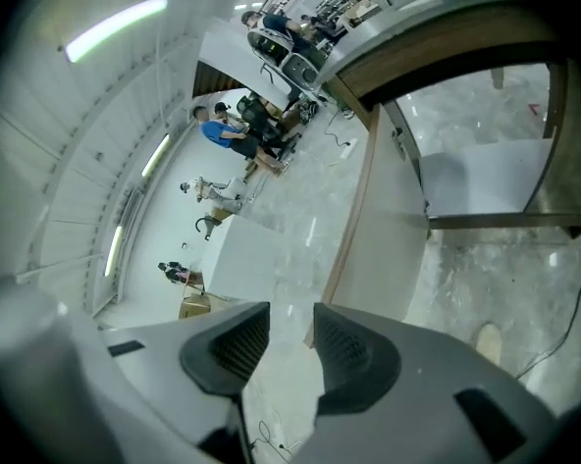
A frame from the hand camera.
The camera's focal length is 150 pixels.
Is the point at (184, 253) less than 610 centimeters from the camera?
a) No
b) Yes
b
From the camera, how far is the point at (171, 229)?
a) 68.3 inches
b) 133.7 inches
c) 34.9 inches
b
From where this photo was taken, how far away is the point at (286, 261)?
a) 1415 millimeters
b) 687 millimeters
a
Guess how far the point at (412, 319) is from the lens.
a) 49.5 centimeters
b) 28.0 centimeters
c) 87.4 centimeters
a
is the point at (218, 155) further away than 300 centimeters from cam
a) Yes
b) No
a
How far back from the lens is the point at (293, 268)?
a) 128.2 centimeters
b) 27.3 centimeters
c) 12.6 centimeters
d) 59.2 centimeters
a
